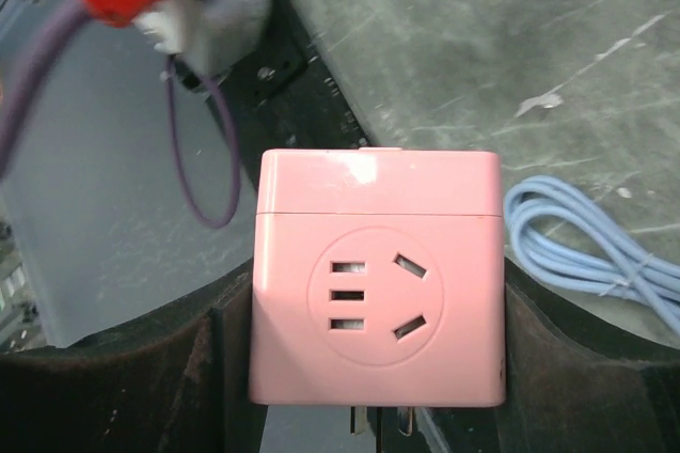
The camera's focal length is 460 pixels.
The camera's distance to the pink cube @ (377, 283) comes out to 4 in.
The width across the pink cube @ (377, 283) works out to 2 in.
